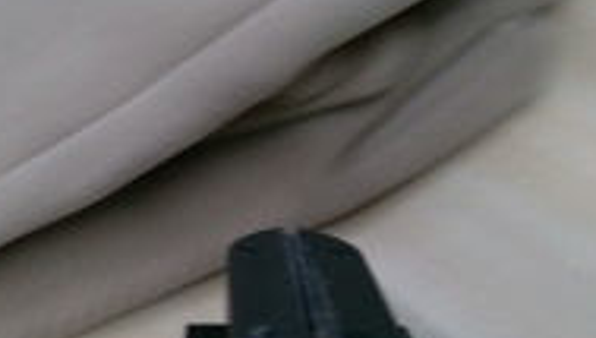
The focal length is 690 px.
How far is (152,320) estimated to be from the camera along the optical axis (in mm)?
120

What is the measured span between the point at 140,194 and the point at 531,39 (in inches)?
3.71

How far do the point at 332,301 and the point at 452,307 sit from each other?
6.0cm

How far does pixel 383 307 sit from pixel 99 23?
76mm

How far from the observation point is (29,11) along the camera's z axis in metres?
0.14

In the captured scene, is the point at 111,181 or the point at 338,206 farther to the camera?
the point at 338,206

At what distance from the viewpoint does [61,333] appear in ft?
0.38

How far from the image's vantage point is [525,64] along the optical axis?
0.16 metres

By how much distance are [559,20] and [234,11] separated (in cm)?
9.0

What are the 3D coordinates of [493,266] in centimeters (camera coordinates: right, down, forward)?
(3.8, 2.0, 13.9)

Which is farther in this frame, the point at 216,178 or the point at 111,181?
the point at 216,178

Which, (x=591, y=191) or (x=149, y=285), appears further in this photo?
(x=591, y=191)

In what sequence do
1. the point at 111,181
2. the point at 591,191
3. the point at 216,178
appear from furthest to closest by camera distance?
the point at 591,191 → the point at 216,178 → the point at 111,181

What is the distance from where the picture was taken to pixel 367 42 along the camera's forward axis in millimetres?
142

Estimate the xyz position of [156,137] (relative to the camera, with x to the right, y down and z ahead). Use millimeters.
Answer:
(-22, -5, 106)

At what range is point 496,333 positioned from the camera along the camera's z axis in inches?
5.19

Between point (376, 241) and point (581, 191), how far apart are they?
0.151 ft

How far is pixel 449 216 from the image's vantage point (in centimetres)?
14.6

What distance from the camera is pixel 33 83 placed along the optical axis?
120mm

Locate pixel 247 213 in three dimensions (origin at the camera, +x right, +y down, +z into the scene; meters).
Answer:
(-0.009, 0.008, 0.125)

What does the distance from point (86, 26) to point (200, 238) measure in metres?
0.04

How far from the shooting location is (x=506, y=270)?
139mm

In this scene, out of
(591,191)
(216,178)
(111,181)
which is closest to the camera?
(111,181)
